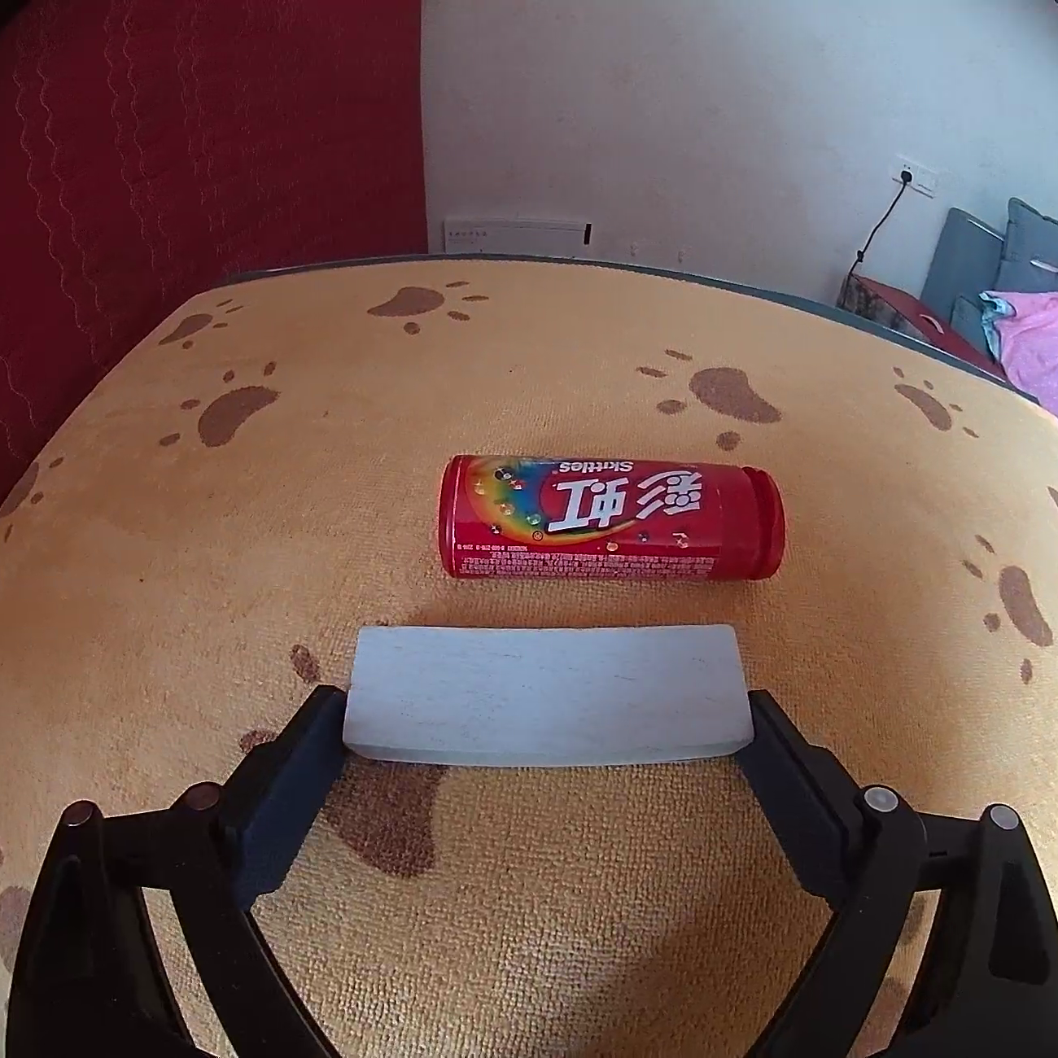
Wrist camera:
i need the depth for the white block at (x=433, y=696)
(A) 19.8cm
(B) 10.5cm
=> B
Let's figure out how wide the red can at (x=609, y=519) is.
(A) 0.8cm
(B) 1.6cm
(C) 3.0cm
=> C
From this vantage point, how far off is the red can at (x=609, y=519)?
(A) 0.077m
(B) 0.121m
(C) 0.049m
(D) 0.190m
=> B
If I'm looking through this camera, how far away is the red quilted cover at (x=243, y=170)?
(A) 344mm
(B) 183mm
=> A
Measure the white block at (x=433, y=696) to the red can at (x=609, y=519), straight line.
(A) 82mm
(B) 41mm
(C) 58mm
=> C
